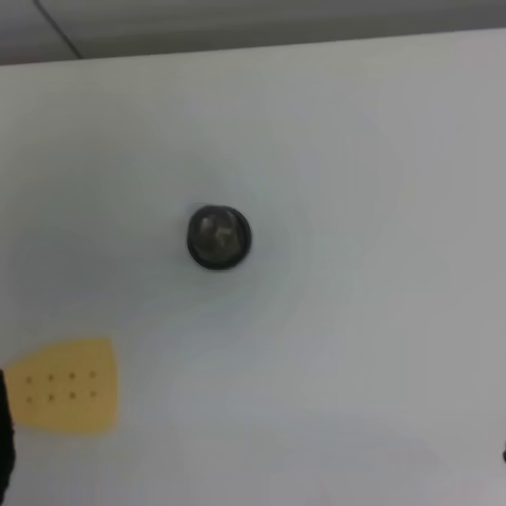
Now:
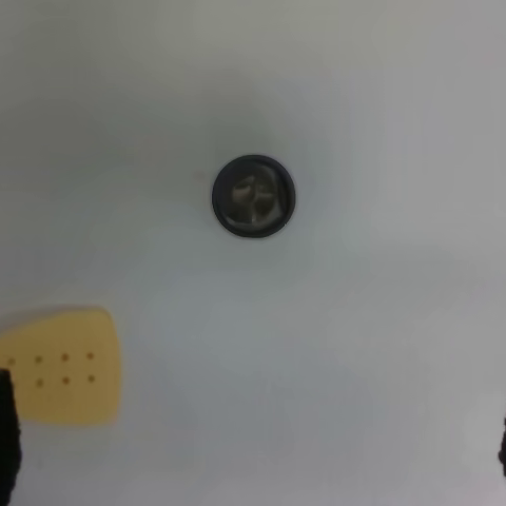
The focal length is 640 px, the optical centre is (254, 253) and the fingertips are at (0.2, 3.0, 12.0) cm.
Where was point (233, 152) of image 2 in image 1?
[199, 201]
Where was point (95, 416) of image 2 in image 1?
[96, 426]
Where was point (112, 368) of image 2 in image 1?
[111, 385]
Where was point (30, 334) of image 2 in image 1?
[43, 357]
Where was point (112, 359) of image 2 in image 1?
[110, 378]
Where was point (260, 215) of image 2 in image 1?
[225, 245]
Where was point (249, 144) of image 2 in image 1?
[210, 194]
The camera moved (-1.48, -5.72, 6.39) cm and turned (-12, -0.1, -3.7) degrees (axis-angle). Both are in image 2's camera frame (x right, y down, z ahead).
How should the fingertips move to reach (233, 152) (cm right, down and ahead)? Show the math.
In image 1: (199, 201)
Lens distortion: small
Corrected for the turn = (199, 201) rotated by (12, 0.1, 3.7) degrees = (206, 58)
Shift in y = 58 - 152 = -94 px
Pixels from centre = 58 - 253 = -195 px
Depth = (focal length * move down - pixels from centre * move ahead) / shift = (640 * (-5.72) - (-195) * 6.39) / (-94) = (-3660.8 - (-1246.05)) / (-94) = -2414.75 / (-94) = 25.7 cm
Right of the camera = (x - centre x) * depth / focal length = (233 - 254) * 25.7 / 640 = -0.8 cm
Down from the camera = (y - centre y) * depth / focal length = (152 - 253) * 25.7 / 640 = -4.1 cm
Offset = (right, down, depth) - fingertips = (-0.8, -4.1, 25.7) - (0.2, 3.0, 12.0) = (-1.0, -7.1, 13.7) cm
Is that point where the fingertips would close? no
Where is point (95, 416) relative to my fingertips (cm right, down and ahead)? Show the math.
In image 1: (96, 426)
Lens distortion: small
Corrected for the turn = (96, 426) rotated by (12, 0.1, 3.7) degrees = (96, 278)
Shift in y = 278 - 416 = -138 px
Pixels from centre = 278 - 253 = 25 px
Depth = (focal length * move down - pixels from centre * move ahead) / shift = (640 * (-5.72) - 25 * 6.39) / (-138) = (-3660.8 - 159.75) / (-138) = -3820.55 / (-138) = 27.7 cm
Right of the camera = (x - centre x) * depth / focal length = (95 - 254) * 27.7 / 640 = -6.9 cm
Down from the camera = (y - centre y) * depth / focal length = (416 - 253) * 27.7 / 640 = 7.1 cm
Offset = (right, down, depth) - fingertips = (-6.9, 7.1, 27.7) - (0.2, 3.0, 12.0) = (-7.1, 4.1, 15.7) cm
Is that point where the fingertips would close? no
